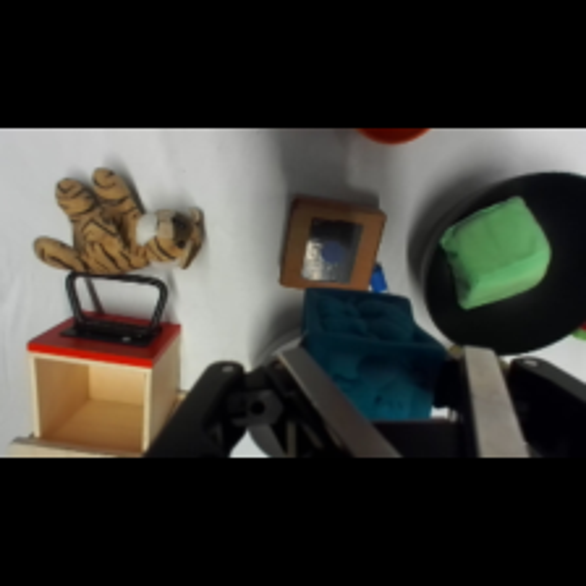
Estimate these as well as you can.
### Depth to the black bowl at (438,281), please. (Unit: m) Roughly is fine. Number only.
0.34

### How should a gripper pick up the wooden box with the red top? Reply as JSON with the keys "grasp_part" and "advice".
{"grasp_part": "black handle", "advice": "Close the fingers around the bar of the handle and lift slowly, keeping the box steady."}

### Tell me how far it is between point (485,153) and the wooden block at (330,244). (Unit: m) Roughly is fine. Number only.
0.17

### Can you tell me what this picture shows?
A gripper reaches over a white surface holding assorted items, including a stuffed animal, a wooden box with a black handle, a brown square frame, a dark teal object and a black dish with something light green in it.

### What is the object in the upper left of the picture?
A striped toy tiger

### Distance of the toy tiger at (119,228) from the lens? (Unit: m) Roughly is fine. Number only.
0.30

